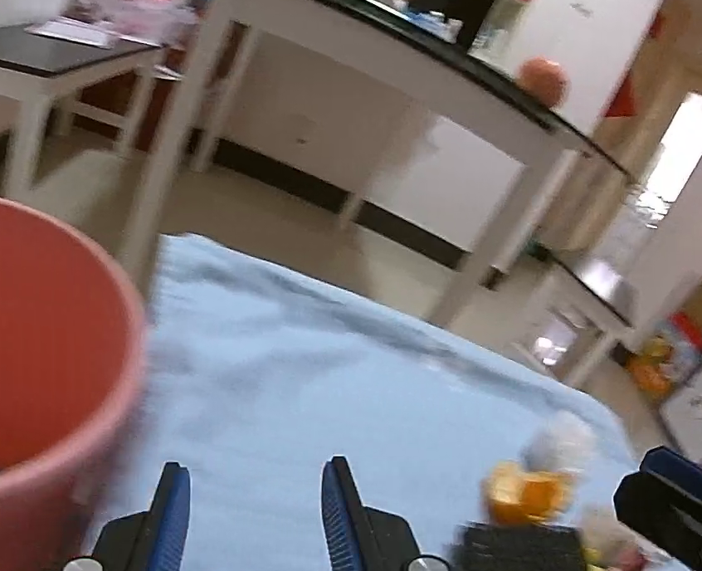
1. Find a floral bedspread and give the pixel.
no floral bedspread in view
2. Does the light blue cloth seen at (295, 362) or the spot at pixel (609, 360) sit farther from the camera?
the spot at pixel (609, 360)
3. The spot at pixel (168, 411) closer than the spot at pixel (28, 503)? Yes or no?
no
